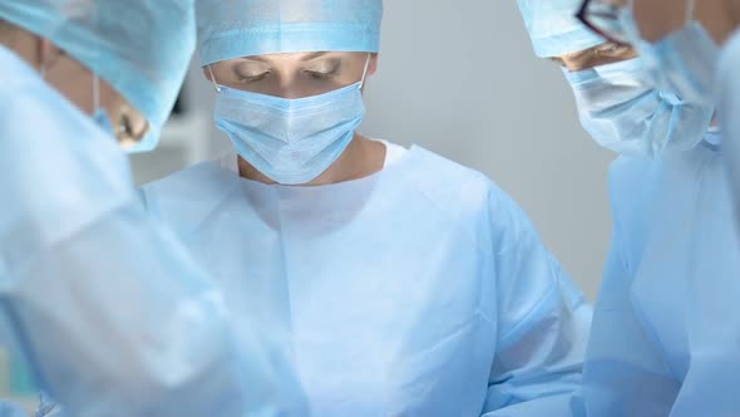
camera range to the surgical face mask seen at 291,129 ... 139 centimetres
